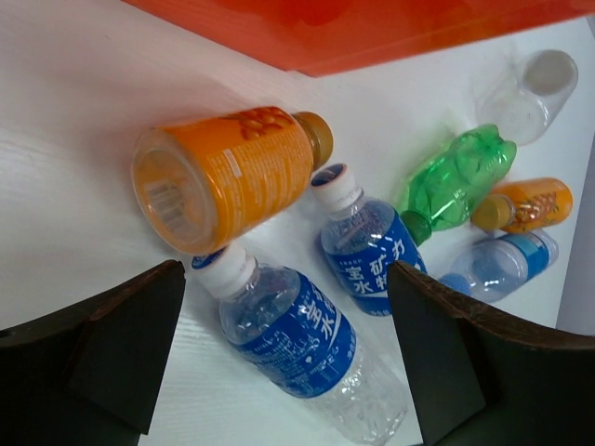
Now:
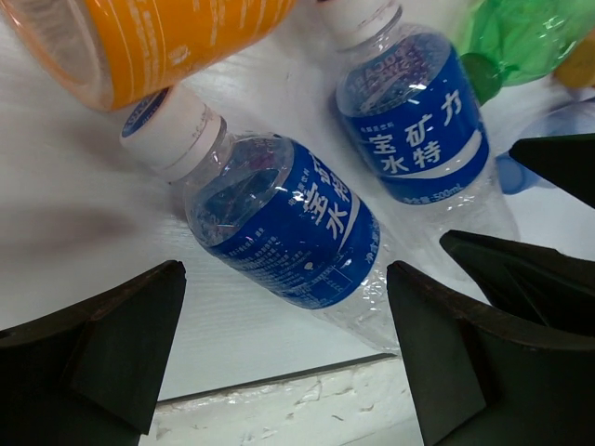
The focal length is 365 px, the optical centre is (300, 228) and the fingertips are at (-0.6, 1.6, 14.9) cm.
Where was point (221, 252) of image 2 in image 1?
[248, 348]
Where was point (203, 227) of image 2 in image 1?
[237, 330]
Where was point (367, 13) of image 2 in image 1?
[343, 194]
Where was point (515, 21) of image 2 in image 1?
[434, 192]
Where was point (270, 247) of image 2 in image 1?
[283, 345]
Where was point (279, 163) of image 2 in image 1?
[291, 286]
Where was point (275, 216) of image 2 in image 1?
[287, 323]
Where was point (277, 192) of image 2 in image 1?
[290, 306]
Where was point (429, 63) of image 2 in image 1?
[383, 223]
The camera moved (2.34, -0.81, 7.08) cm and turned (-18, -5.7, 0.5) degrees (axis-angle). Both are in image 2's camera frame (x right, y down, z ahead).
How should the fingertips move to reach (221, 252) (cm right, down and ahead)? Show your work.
Same point in image 1: (248, 348)
Lens distortion: small
Corrected for the turn = (248, 348) rotated by (18, 5.7, -0.5) degrees = (287, 229)
Disparity in x = 287 - 221 = 66 px
Pixels from centre = 287 - 300 = -13 px
Depth = (focal length × move right - pixels from centre × move ahead) / disparity = (365 × 2.34 - (-13) × 7.08) / 66 = (854.1 - (-92.04)) / 66 = 946.14 / 66 = 14.3 cm
Right of the camera = (x - centre x) × depth / focal length = (221 - 300) × 14.3 / 365 = -3.1 cm
Down from the camera = (y - centre y) × depth / focal length = (252 - 228) × 14.3 / 365 = 0.9 cm
From the fingertips = (right, down, depth) - fingertips = (-3.1, 0.9, 14.3) - (-0.6, 1.6, 14.9) = (-2.5, -0.7, -0.6) cm
Between the fingers? maybe
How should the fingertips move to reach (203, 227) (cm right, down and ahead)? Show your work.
Same point in image 1: (237, 330)
Lens distortion: small
Corrected for the turn = (237, 330) rotated by (18, 5.7, -0.5) degrees = (276, 213)
Disparity in x = 276 - 203 = 73 px
Pixels from centre = 276 - 300 = -24 px
Depth = (focal length × move right - pixels from centre × move ahead) / disparity = (365 × 2.34 - (-24) × 7.08) / 73 = (854.1 - (-169.92)) / 73 = 1024.02 / 73 = 14.0 cm
Right of the camera = (x - centre x) × depth / focal length = (203 - 300) × 14.0 / 365 = -3.7 cm
Down from the camera = (y - centre y) × depth / focal length = (227 - 228) × 14.0 / 365 = 0.0 cm
From the fingertips = (right, down, depth) - fingertips = (-3.7, 0.0, 14.0) - (-0.6, 1.6, 14.9) = (-3.1, -1.6, -0.9) cm
Between the fingers? no
